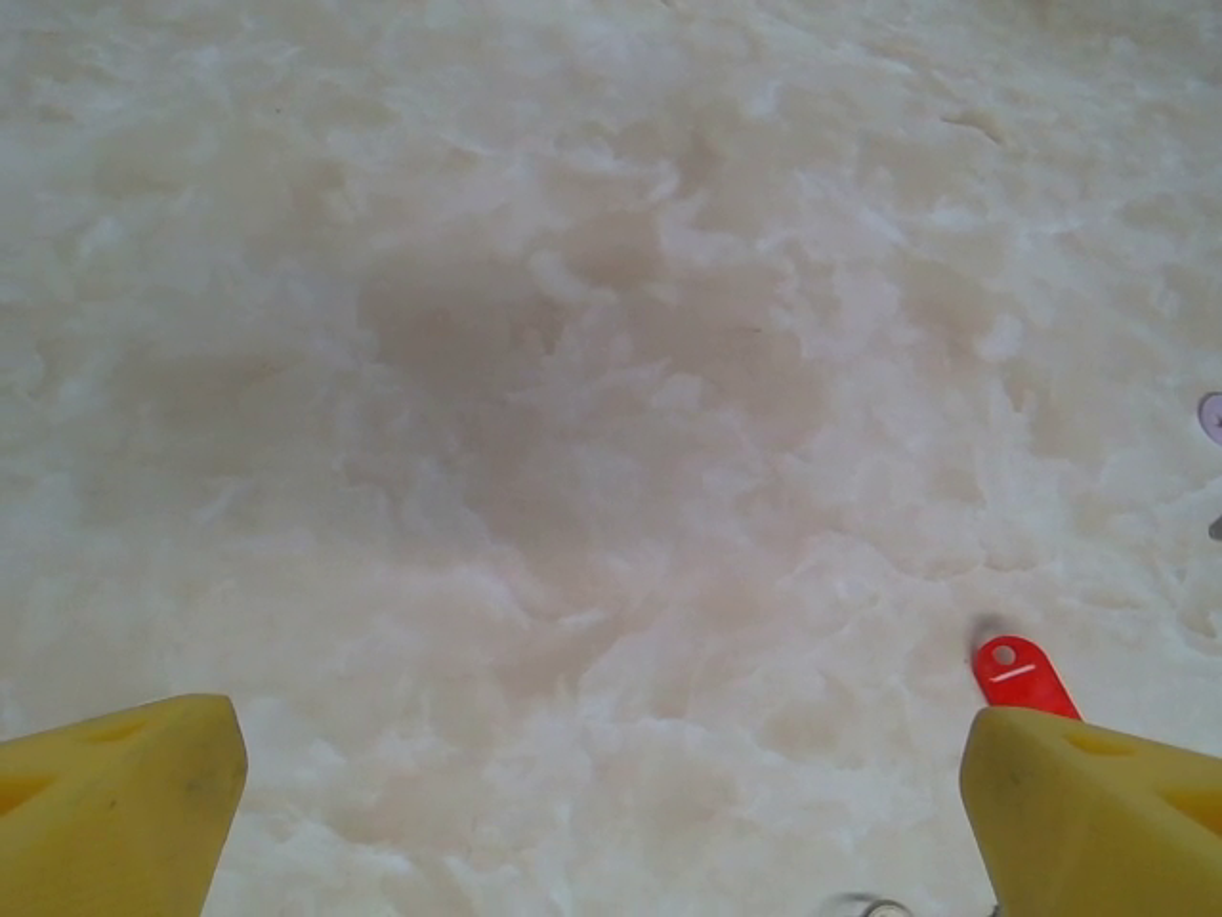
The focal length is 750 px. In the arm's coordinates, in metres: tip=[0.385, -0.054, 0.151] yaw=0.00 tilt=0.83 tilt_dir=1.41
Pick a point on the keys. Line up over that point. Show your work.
Keys: pixel (1022, 675)
Spot straight below the gripper: (522, 743)
Gap right in the picture ≈ 0.157 m
Gap up in the picture ≈ 0.020 m
Picture right, in the arm's axes = (cos(yaw), sin(yaw)) = (cos(0.00), sin(0.00)) = (1.000, 0.000)
Picture up, in the arm's axes = (-sin(yaw), cos(yaw)) = (0.000, 1.000)
Move = gap right · picture right + gap up · picture up = 0.157 · (1.000, 0.000) + 0.020 · (0.000, 1.000) = (0.157, 0.020) m
Goal = tip + move = (0.385, -0.054) + (0.157, 0.020) = (0.542, -0.034) m
Distance to move = √(0.157² + 0.020²) = 0.158 m
Already lined up (within 0.02 m)? 0.158 ≥ 0.02, so no
